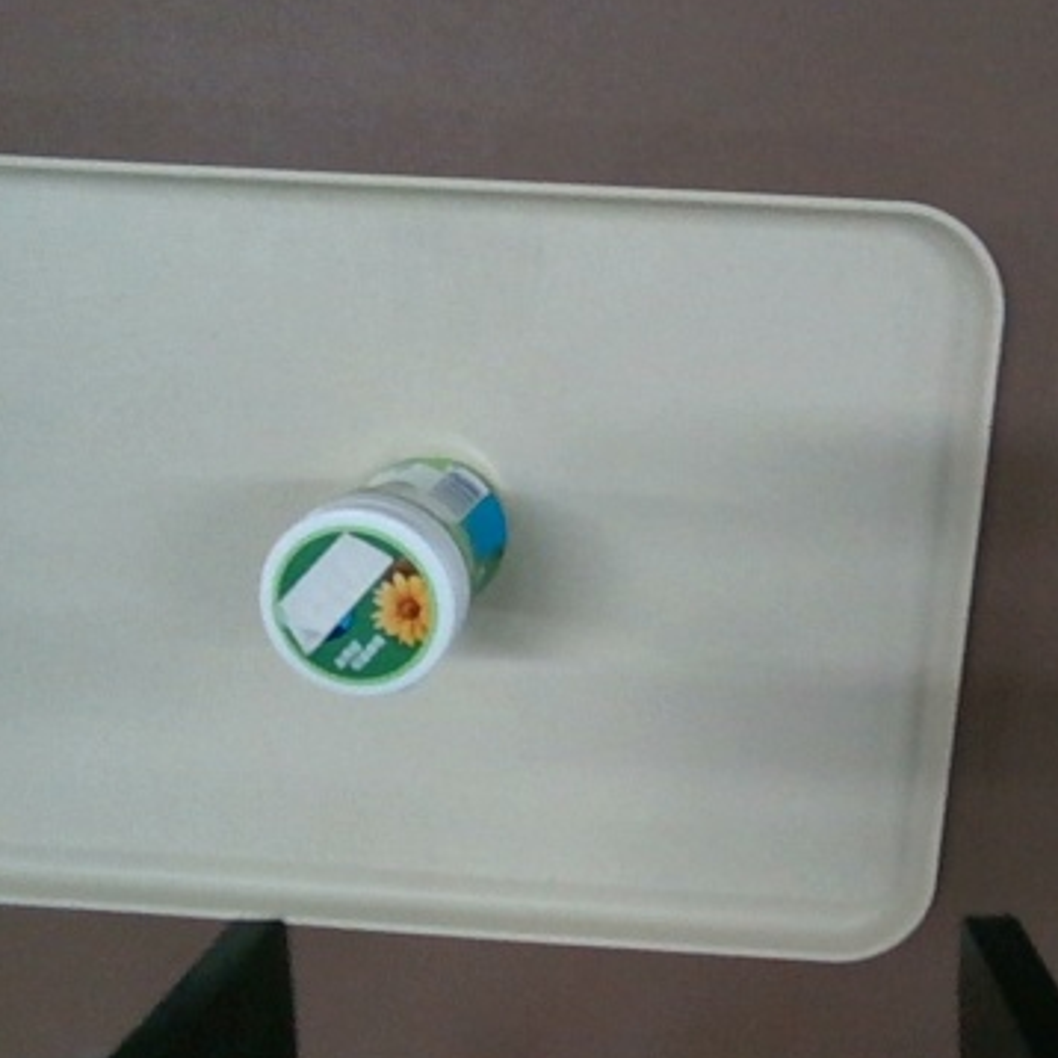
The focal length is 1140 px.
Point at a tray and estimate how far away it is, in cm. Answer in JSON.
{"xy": [107, 370], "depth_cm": 37.9}
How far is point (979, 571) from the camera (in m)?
0.389
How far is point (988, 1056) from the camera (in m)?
0.123
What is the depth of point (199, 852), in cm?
42.6
